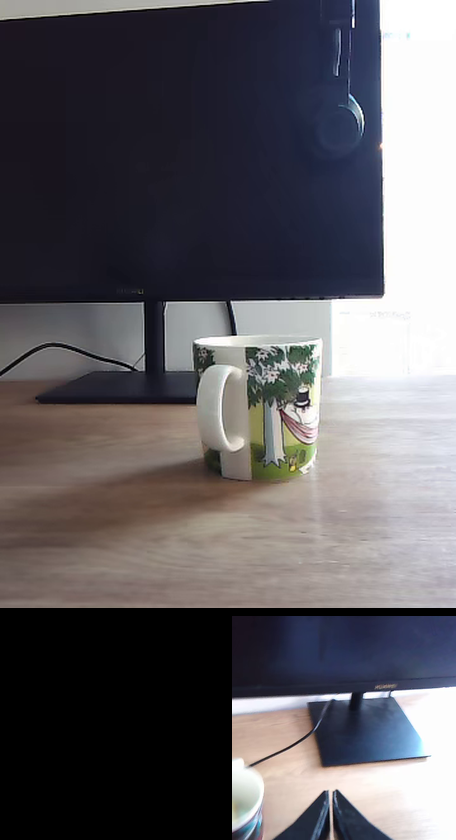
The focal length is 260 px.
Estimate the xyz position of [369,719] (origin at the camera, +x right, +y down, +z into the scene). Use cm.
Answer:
(4.0, -1.4, 43.2)

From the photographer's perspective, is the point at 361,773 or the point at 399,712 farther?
the point at 399,712

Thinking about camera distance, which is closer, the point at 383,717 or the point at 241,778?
the point at 241,778

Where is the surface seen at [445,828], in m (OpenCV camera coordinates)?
(0.108, 0.107, 0.294)

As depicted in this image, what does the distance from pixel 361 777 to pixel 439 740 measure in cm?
15.4

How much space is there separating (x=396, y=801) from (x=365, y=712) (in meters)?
0.178

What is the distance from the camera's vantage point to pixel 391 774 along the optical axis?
345 mm

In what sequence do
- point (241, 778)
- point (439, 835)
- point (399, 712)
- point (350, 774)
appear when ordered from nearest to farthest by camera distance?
point (241, 778)
point (439, 835)
point (350, 774)
point (399, 712)

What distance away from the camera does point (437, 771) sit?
361 millimetres

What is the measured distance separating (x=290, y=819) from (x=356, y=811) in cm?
19.5

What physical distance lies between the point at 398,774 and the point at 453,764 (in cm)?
8.5

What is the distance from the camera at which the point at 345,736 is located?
0.393 metres

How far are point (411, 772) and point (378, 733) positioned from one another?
8.2cm

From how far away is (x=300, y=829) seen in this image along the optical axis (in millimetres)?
89

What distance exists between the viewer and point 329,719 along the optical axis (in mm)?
420

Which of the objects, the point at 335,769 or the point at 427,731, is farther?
the point at 427,731

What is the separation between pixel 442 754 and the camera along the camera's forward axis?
0.392 metres

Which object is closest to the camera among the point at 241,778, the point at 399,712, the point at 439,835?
the point at 241,778

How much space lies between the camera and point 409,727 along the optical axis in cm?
43.0

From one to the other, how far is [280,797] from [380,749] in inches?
6.15

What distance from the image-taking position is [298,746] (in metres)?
0.368

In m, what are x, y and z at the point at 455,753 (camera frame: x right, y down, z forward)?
(0.157, 0.037, 0.395)

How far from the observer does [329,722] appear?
0.415 metres
